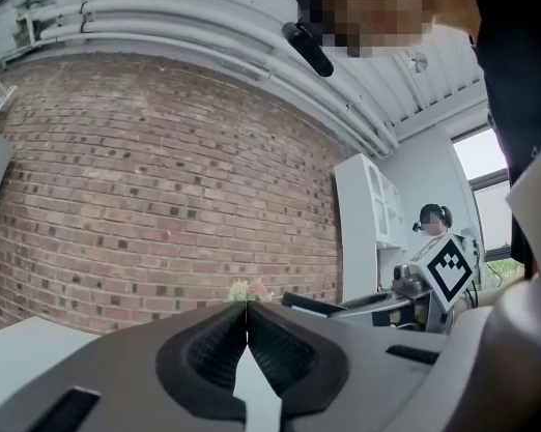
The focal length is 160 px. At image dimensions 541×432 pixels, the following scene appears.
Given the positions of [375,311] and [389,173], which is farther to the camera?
[389,173]

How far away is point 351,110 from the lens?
4.969 feet

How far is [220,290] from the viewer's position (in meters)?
0.670

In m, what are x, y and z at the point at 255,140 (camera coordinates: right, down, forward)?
(-0.094, -0.525, 1.033)

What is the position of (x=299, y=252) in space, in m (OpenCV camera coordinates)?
(0.187, 0.233, 1.000)

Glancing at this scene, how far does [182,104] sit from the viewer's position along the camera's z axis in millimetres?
794

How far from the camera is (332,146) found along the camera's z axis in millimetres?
1655

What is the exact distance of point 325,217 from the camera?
1244 millimetres

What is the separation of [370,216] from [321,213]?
35.6 centimetres

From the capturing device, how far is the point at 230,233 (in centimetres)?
77.3

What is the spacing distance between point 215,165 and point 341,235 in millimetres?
1136

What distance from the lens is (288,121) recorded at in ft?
4.345

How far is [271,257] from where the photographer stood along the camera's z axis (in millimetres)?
873

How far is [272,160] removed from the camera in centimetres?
106.8

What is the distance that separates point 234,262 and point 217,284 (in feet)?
0.454

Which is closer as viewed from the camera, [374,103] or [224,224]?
[224,224]

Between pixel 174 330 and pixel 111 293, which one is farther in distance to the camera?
pixel 111 293

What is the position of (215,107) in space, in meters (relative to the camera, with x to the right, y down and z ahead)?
(-0.357, -0.757, 0.923)

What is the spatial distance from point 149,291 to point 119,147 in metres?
0.721

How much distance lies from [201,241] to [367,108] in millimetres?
2034

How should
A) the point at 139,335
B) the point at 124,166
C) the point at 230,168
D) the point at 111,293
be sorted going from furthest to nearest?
1. the point at 230,168
2. the point at 124,166
3. the point at 111,293
4. the point at 139,335

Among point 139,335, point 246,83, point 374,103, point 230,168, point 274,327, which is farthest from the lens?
point 374,103

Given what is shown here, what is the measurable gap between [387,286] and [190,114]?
7.532 ft
